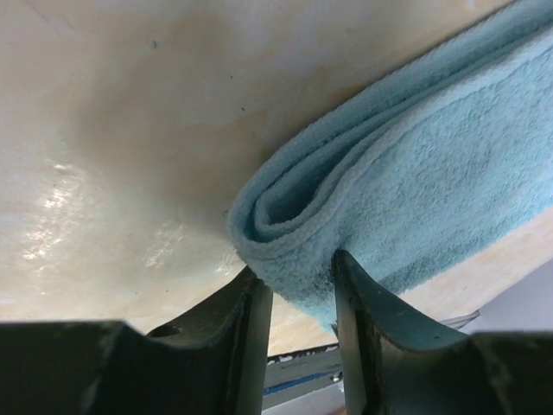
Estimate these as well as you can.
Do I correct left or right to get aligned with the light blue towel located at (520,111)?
right
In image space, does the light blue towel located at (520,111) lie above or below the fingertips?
above
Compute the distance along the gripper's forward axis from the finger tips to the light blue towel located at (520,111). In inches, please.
about 1.5 inches
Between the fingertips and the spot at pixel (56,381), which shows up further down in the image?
the spot at pixel (56,381)
